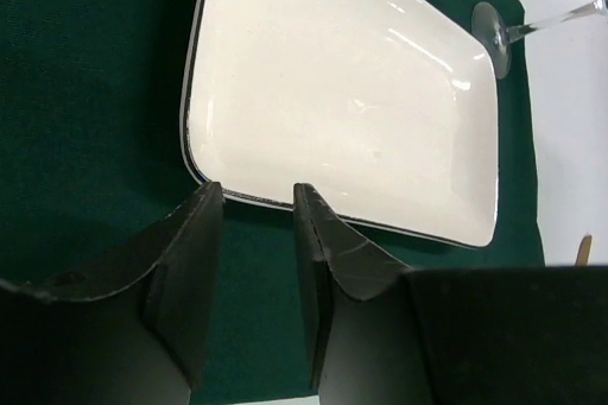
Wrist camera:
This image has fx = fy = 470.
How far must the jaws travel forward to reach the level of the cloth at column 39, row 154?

2.1 centimetres.

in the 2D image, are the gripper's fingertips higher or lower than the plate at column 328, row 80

Lower.

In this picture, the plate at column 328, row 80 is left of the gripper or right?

Right.

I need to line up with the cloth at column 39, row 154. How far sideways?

8.2 centimetres to the left.

